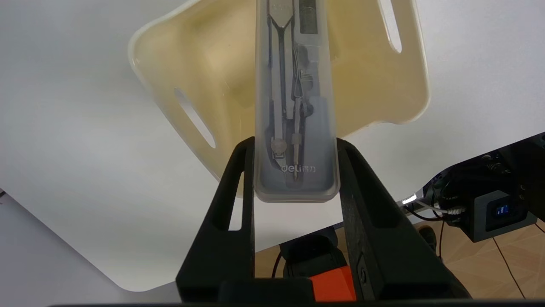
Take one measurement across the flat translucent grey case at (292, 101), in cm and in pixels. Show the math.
True size: about 3.4 cm
Endpoints: (255, 101), (334, 101)
Apparent size = 334 - 255 = 79 px
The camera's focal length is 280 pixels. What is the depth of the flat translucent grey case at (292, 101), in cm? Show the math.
Distance = focal length * true size / apparent size = 280 * 3.4 / 79 = 12.1 cm
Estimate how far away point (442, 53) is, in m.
0.256
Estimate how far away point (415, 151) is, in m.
0.305
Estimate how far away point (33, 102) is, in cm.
24.9
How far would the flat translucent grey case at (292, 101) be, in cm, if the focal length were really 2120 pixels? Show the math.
Distance = focal length * true size / apparent size = 2120 * 3.4 / 79 = 91.2 cm
